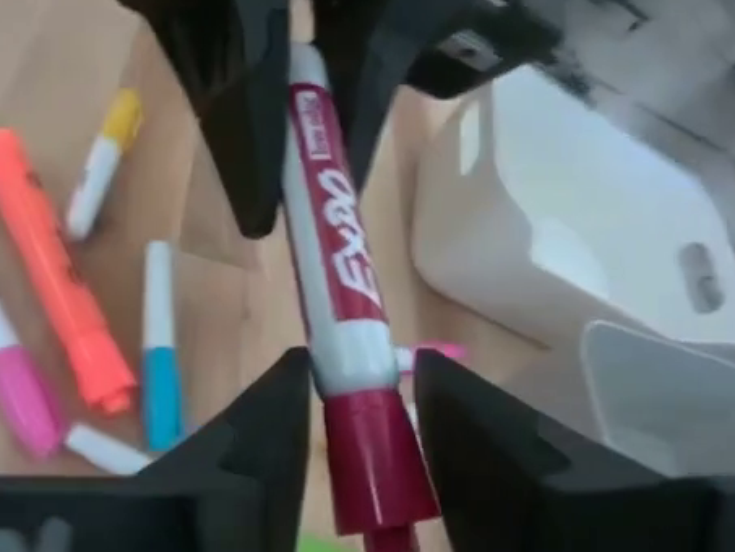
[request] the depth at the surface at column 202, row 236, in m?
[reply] Roughly 0.239 metres
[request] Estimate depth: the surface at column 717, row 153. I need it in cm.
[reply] Roughly 377.8 centimetres
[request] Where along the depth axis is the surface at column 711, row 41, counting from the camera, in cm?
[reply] Roughly 520.5 centimetres
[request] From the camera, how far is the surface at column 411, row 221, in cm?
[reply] Roughly 32.9 centimetres
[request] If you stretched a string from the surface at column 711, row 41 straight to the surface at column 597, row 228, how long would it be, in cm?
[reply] Roughly 604.5 centimetres
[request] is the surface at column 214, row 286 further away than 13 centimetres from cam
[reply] Yes
